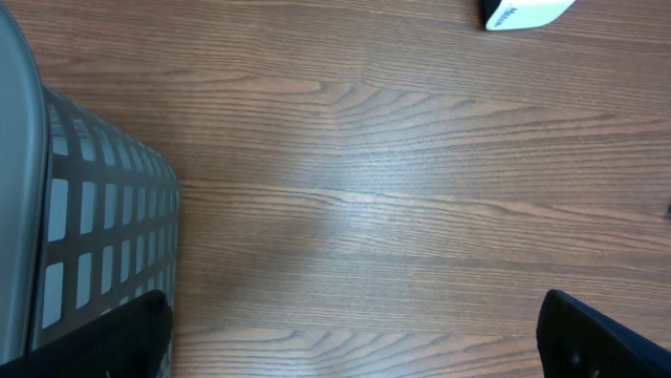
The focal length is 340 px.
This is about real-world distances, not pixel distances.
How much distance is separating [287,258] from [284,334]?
8.7 centimetres

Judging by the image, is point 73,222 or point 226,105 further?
point 226,105

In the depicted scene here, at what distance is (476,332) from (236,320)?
28.4 centimetres

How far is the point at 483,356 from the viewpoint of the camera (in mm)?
408

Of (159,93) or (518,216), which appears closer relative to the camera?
(159,93)

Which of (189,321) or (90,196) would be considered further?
(189,321)

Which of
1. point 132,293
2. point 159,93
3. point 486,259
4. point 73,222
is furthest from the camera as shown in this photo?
point 486,259

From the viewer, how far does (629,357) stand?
2.49 inches

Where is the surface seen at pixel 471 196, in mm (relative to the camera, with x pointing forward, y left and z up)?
(408, -161, -8)

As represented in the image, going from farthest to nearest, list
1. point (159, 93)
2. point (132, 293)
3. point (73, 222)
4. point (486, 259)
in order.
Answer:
point (486, 259) > point (159, 93) > point (132, 293) > point (73, 222)

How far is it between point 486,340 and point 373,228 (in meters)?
0.196

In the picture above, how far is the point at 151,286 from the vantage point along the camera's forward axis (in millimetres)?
266

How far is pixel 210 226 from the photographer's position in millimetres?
381

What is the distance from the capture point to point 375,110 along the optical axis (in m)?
0.399

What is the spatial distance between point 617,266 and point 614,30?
298 millimetres

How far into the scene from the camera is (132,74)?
14.79 inches

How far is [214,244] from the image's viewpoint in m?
0.382

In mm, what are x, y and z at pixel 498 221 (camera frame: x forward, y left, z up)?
(411, -196, -37)

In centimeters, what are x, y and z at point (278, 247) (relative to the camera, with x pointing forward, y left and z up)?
(38.8, 6.7, -6.5)

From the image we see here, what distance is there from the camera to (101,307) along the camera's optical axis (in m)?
0.186

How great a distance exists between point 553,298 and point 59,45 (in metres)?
0.494

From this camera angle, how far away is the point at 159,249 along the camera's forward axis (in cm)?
29.1
